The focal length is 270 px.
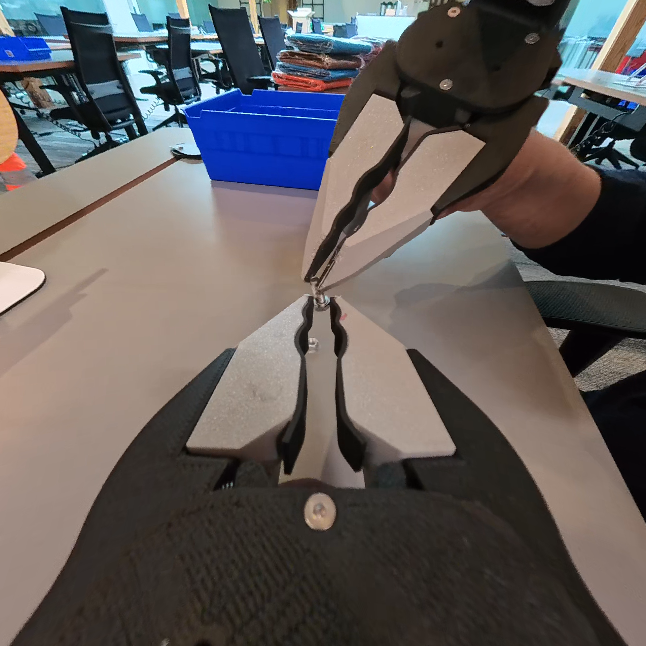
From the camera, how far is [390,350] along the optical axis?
95 mm

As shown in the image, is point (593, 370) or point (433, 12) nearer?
point (433, 12)

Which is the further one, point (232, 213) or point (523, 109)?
point (232, 213)

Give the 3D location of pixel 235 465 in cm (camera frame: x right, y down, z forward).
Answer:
(-2.0, 3.3, 6.2)

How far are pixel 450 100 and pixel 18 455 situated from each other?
321 mm

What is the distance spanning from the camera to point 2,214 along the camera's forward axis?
0.39 m

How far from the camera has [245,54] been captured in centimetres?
179.0

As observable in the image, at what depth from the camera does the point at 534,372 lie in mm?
222

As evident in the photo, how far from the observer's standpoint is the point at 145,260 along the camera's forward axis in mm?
317

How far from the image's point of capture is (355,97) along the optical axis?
14.2 centimetres

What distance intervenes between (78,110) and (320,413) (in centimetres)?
313.8

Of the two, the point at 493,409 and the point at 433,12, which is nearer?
the point at 433,12

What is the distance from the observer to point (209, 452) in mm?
64

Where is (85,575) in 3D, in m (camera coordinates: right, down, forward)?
(-0.040, 0.042, 0.045)

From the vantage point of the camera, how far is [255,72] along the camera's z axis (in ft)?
6.13

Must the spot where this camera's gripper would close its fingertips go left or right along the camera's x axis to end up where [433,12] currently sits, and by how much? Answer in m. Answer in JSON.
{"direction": "right", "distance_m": 0.056}

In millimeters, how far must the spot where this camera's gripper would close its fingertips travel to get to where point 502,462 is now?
110

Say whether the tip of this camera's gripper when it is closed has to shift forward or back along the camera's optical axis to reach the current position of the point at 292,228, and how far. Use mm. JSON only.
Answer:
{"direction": "forward", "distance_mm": 221}

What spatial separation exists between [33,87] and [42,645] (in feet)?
18.43

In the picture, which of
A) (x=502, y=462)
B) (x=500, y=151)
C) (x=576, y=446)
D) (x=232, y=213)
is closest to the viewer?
(x=502, y=462)

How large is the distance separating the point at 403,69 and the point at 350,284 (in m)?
0.18

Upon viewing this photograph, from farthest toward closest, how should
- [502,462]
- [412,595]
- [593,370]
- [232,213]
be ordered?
[593,370] → [232,213] → [502,462] → [412,595]

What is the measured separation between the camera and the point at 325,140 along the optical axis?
39.5cm

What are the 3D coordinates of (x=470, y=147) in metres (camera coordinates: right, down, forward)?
(0.069, -0.083, 0.127)

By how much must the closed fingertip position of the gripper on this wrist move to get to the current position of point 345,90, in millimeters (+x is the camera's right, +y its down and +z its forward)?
(116, -1210, 1272)

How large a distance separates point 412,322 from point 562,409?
12.7 centimetres

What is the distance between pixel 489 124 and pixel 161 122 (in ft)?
14.73
